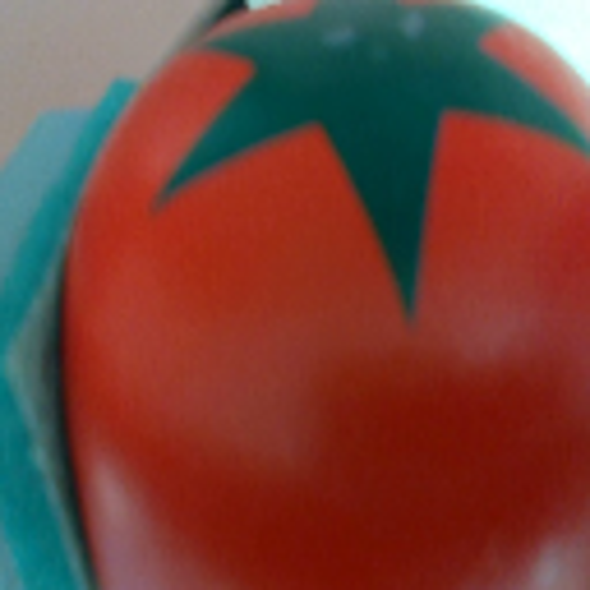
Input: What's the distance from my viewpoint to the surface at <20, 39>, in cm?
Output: roughly 16.0 cm
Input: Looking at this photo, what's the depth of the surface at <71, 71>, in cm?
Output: roughly 16.6 cm
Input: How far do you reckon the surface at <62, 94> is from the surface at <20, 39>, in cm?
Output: roughly 1.5 cm
